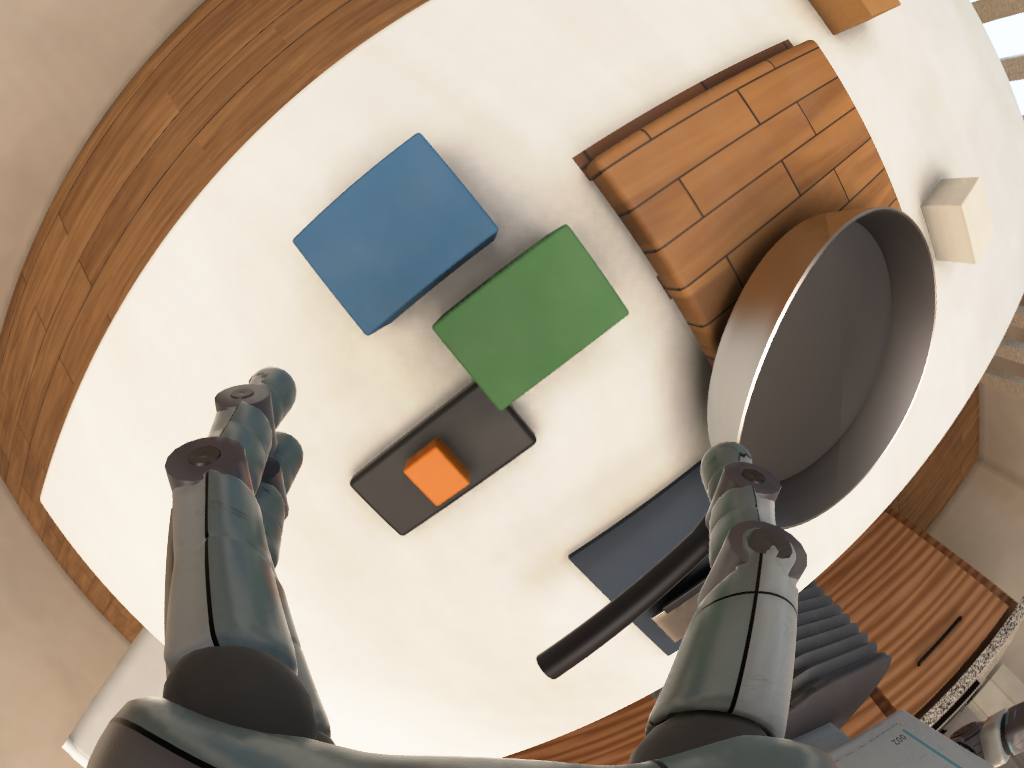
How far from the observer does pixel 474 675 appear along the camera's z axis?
14.44 inches

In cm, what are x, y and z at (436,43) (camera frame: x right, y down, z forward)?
(-5.2, -23.6, 22.1)

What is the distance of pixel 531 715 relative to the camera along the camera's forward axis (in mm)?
397

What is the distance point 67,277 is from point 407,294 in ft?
5.49

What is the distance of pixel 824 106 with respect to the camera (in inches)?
8.52

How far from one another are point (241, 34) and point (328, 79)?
1153 millimetres

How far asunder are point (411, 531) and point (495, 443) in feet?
0.35

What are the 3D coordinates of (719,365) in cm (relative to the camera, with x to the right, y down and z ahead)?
(12.9, -1.1, 23.8)

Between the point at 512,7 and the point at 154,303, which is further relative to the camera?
the point at 154,303

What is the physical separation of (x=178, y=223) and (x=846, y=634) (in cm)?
109.1

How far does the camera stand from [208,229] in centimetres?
24.0

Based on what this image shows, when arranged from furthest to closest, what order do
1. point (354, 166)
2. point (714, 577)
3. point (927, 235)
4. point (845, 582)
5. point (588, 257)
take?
point (845, 582) > point (927, 235) > point (354, 166) > point (588, 257) > point (714, 577)

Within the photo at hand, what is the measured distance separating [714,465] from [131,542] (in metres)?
0.54

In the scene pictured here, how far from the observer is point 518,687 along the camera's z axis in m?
0.38

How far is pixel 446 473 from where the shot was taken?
266 millimetres

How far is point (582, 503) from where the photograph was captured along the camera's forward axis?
317mm

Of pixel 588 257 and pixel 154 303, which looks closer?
pixel 588 257

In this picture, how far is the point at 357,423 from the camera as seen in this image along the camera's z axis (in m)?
0.29

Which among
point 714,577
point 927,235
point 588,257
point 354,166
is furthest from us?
point 927,235

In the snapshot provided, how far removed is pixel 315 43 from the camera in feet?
2.55

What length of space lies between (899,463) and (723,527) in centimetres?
49.8

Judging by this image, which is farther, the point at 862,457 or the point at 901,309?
the point at 862,457

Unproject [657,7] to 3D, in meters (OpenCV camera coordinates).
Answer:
(0.113, -0.292, 0.218)
